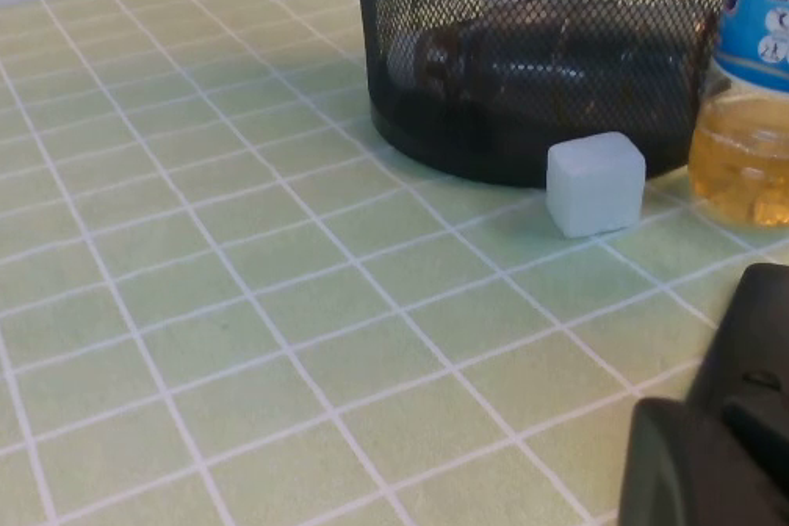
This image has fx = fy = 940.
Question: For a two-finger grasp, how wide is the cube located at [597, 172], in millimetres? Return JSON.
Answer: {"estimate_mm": 39}

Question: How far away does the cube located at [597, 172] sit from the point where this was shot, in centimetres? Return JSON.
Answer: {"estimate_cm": 37.8}

